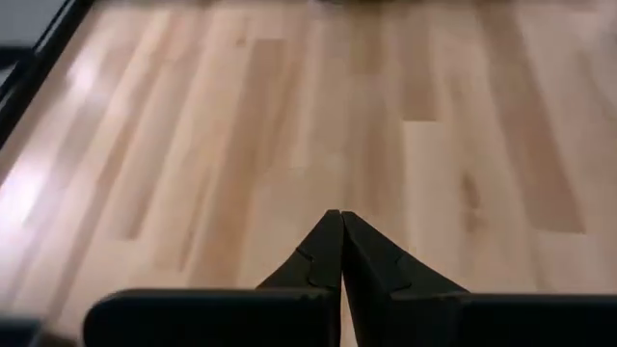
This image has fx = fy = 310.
[INFO] pixel <583, 99> camera distance (centimeters): 28.6
[INFO] pixel <446, 215> z-depth (centimeters): 24.9
[INFO] pixel <347, 282> camera range (centimeters): 9.0
[INFO] distance from pixel <495, 71> to pixel <347, 282> (centimeters): 31.2
[INFO] nearest pick (pixel <495, 71>, pixel <437, 231>): pixel <437, 231>
